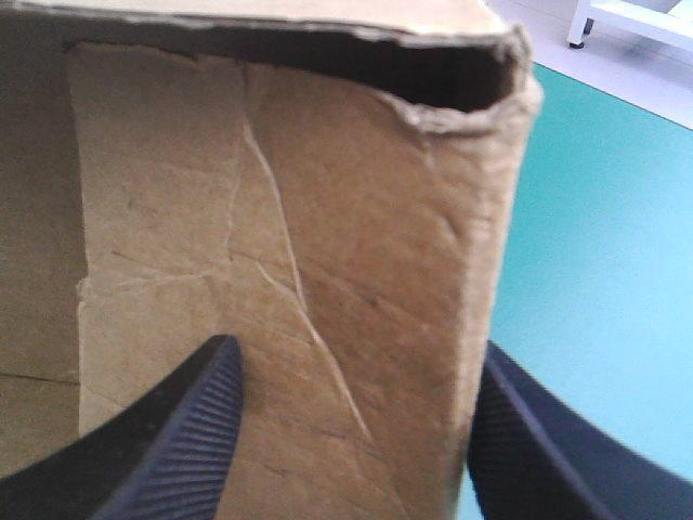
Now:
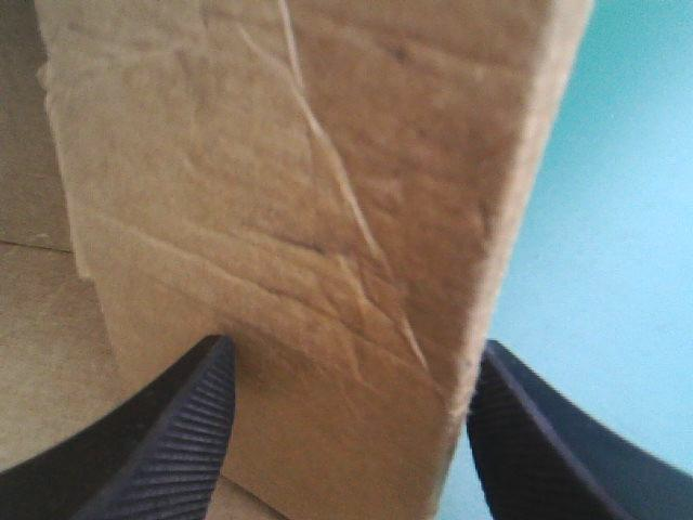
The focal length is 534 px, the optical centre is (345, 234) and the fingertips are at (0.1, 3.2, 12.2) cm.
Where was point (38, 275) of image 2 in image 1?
[68, 407]
